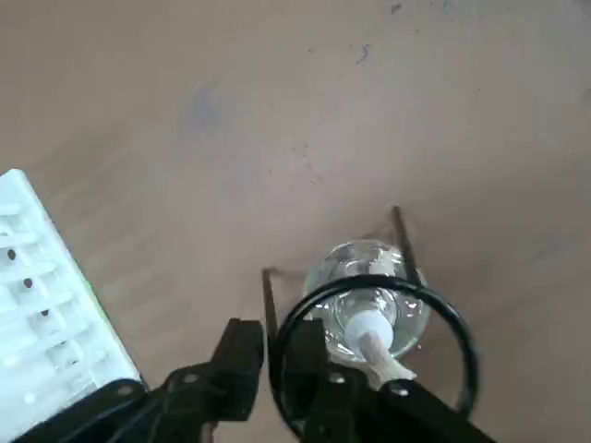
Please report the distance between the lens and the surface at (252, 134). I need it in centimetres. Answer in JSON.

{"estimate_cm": 26.6}

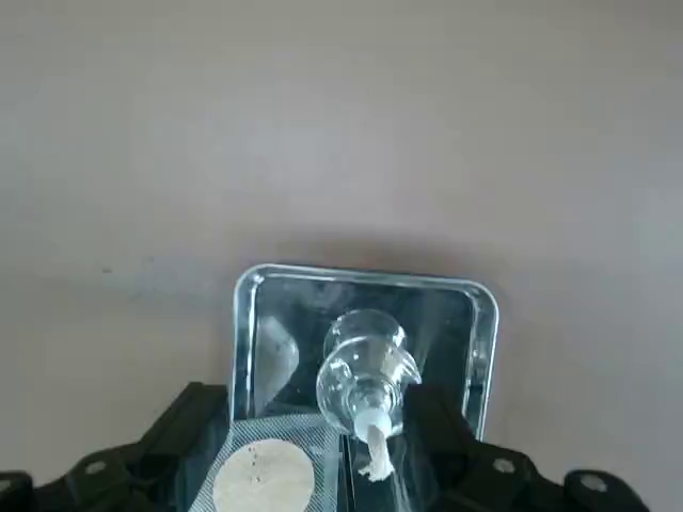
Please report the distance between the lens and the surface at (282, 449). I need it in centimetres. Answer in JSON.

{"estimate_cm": 34.1}

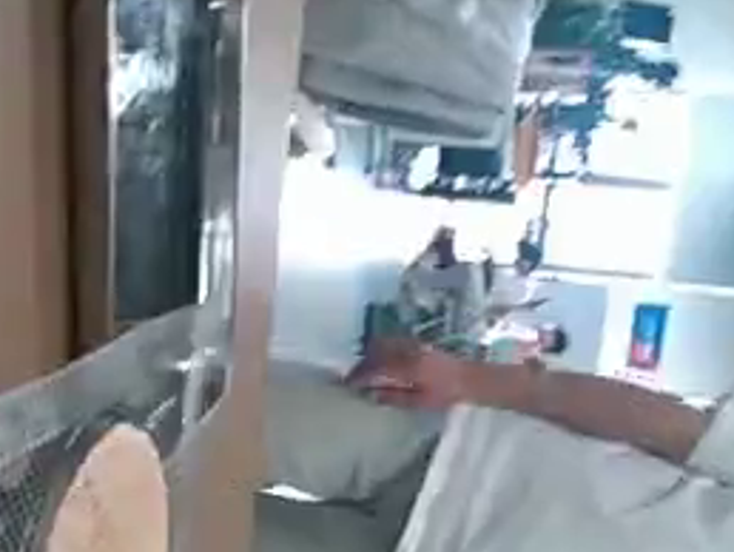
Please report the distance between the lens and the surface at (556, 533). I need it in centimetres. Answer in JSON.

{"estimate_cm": 127.9}

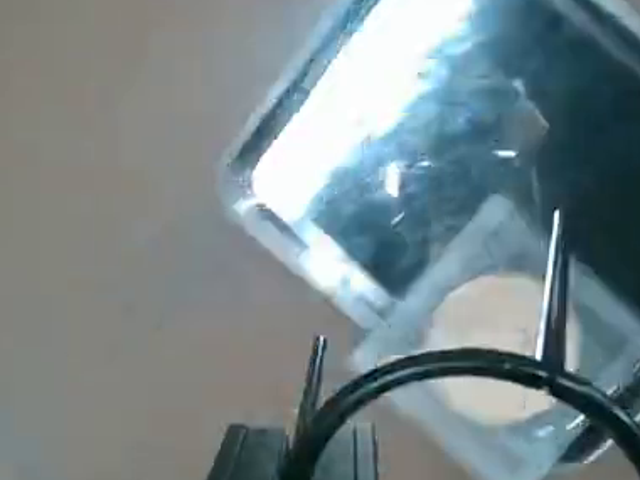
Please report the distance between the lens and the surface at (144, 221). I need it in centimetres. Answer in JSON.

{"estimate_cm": 40.9}

